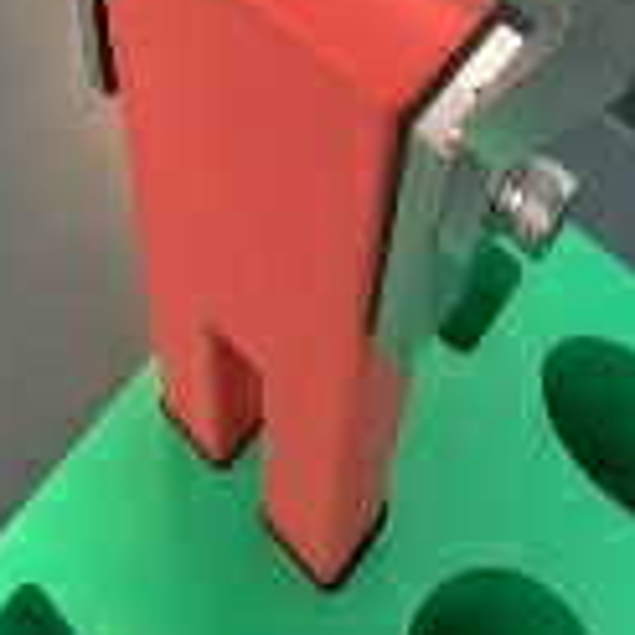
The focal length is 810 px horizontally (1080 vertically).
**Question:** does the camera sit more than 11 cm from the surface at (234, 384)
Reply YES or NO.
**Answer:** YES

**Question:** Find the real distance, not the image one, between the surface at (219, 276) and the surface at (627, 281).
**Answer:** Looks like 15.2 cm.

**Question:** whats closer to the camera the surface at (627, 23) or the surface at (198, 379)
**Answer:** The surface at (627, 23) is in front.

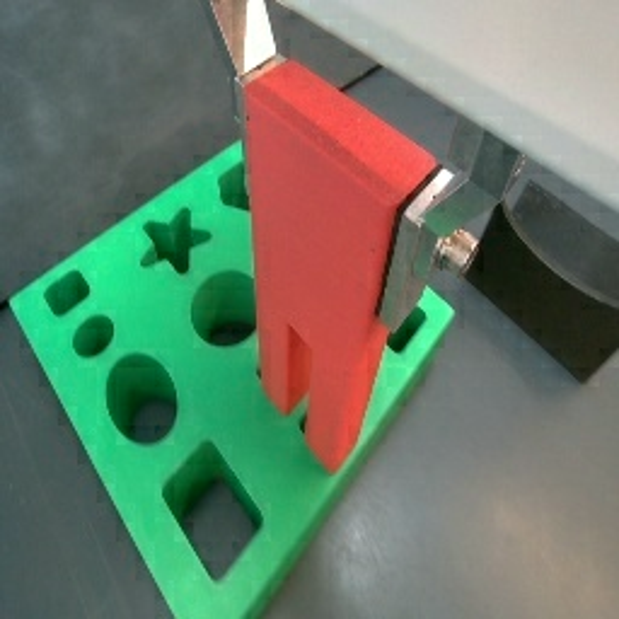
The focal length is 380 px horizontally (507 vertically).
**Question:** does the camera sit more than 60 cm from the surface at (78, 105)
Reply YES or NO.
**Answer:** NO

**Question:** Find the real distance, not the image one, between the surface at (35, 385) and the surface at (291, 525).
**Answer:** Looks like 22.4 cm.

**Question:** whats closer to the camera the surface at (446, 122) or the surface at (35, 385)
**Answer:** The surface at (35, 385) is in front.

